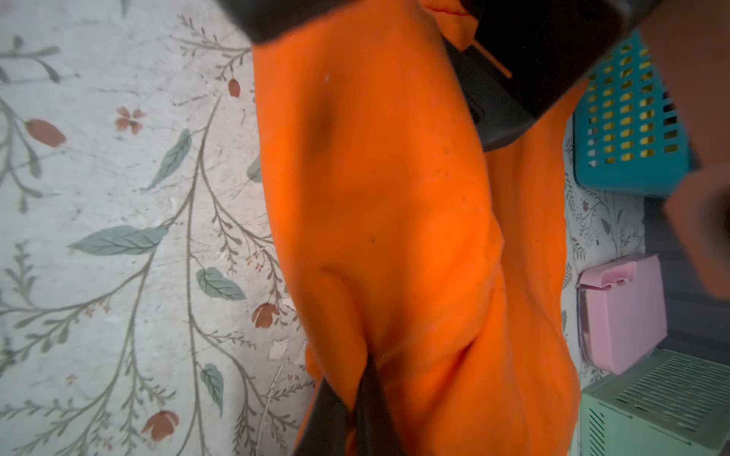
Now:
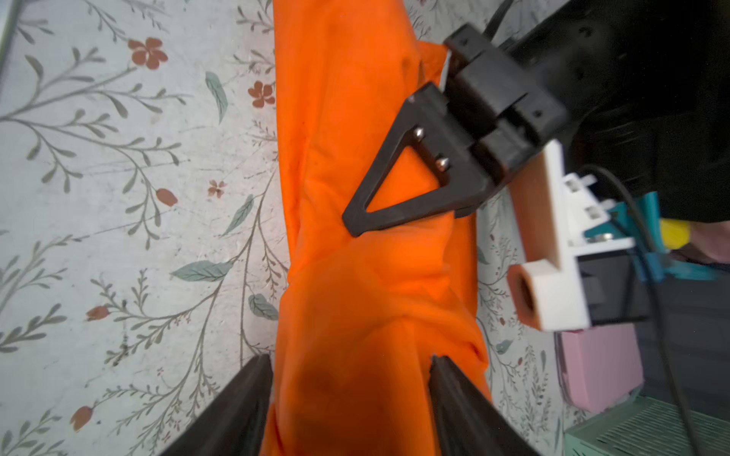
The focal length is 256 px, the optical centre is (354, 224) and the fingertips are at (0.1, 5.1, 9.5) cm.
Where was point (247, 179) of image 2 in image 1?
[178, 106]
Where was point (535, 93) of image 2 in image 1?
out of view
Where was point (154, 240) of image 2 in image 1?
[34, 199]
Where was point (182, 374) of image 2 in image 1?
[107, 379]
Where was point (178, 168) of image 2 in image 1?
[60, 88]
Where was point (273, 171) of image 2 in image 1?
[218, 96]
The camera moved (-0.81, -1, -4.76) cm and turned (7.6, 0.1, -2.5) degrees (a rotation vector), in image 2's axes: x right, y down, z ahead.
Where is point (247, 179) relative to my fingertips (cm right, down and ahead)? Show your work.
In image 1: (178, 106)
Lens distortion: small
Corrected for the turn = (178, 106) rotated by (-7.6, -0.1, 2.5) degrees = (191, 138)
Parallax in x = 191 − 247 = -56 px
Pixels from centre = 191 − 354 = -163 px
Depth = (focal length × move right − pixels from centre × move ahead) ÷ parallax = (256 × (-0.81) − (-163) × (-4.76)) ÷ (-56) = (-207.36 − 775.88) ÷ (-56) = -983.24 ÷ (-56) = 17.6 cm
Right of the camera ≈ -7.4 cm
Down from the camera ≈ -2.9 cm
Offset = (right, down, depth) − fingertips = (-7.4, -2.9, 17.6) − (0.1, 5.1, 9.5) = (-7.5, -8.0, 8.1) cm
Between the fingers? no
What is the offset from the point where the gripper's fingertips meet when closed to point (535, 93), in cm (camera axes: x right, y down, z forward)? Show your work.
In image 1: out of view, so can't triangulate
Depth by eye ≈ 10.6 cm
Right of the camera ≈ 7.5 cm
Down from the camera ≈ -5.0 cm
Offset = (right, down, depth) − fingertips = (7.5, -5.0, 10.6) − (0.1, 5.1, 9.5) = (7.4, -10.1, 1.1) cm
Between the fingers? no
